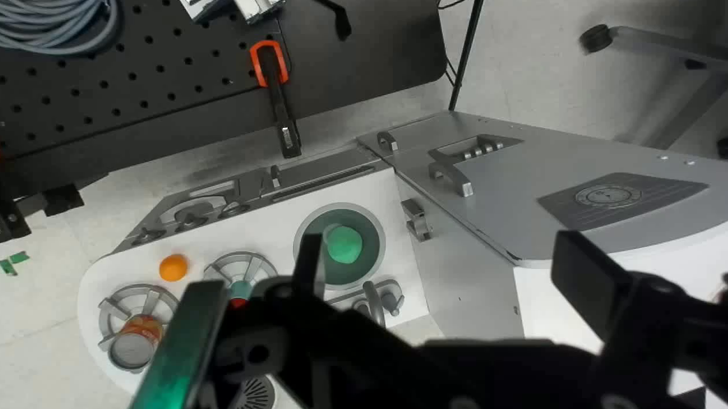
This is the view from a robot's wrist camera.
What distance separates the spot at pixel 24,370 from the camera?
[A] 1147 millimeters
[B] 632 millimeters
A
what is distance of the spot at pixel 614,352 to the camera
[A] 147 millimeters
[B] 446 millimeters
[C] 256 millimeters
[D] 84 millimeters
D
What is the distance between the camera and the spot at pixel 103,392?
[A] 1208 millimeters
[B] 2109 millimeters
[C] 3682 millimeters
A
